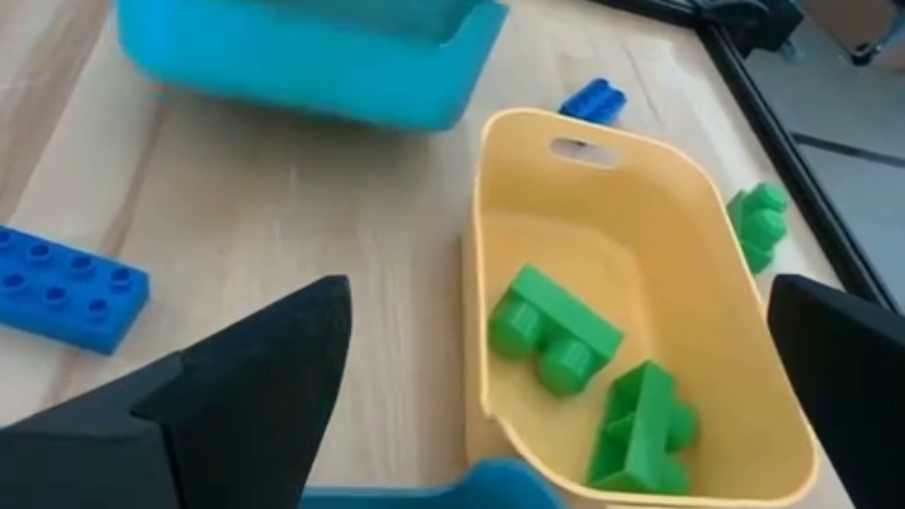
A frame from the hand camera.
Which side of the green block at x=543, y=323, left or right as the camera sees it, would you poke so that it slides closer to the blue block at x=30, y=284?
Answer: Right.
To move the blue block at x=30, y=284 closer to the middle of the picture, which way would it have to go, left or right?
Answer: Right.
